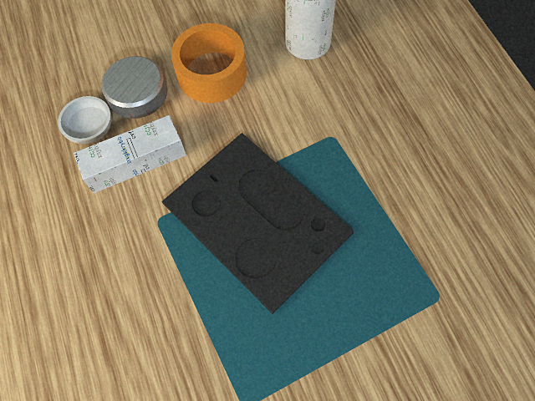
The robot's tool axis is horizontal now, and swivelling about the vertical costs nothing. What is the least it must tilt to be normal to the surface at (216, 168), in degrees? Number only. 90
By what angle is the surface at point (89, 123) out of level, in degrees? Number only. 0
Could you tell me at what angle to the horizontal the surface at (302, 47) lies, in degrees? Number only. 90
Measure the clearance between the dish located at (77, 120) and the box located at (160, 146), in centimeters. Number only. 2.5
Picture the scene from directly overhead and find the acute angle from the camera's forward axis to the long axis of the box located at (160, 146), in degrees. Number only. 70
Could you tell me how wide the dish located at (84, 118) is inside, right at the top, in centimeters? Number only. 6.3
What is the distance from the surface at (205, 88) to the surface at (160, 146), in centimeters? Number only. 10.6
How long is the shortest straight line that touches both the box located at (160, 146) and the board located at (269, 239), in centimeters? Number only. 3.2
